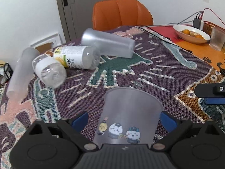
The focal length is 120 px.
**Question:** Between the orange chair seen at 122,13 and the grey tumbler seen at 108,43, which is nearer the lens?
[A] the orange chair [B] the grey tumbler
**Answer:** [B] the grey tumbler

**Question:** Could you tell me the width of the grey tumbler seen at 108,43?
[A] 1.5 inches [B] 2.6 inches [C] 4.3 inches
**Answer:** [B] 2.6 inches

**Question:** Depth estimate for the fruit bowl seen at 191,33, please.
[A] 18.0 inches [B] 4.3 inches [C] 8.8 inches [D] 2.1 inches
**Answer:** [A] 18.0 inches

